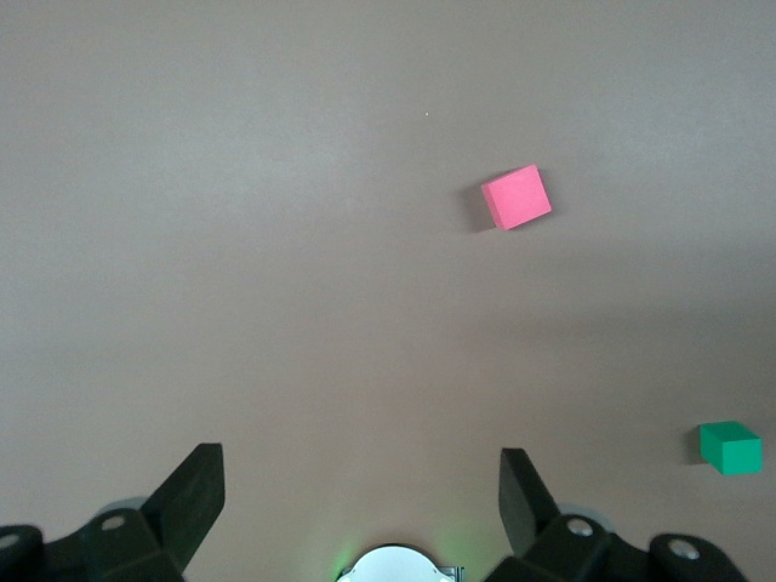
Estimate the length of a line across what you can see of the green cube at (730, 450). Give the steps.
True span ≈ 7.0 cm
Edge pixels: (730, 422), (730, 474)
Span in the image = 474 - 422 = 52 px
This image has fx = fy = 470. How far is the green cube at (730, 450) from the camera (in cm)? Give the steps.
Distance from the camera = focal length * true span / span in the image = 470 * 7.0 / 52 = 63.3 cm
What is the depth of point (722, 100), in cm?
57.3
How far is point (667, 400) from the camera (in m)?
0.657
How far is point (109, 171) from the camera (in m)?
0.634
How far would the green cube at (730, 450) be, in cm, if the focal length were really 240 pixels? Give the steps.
Distance from the camera = focal length * true span / span in the image = 240 * 7.0 / 52 = 32.3 cm
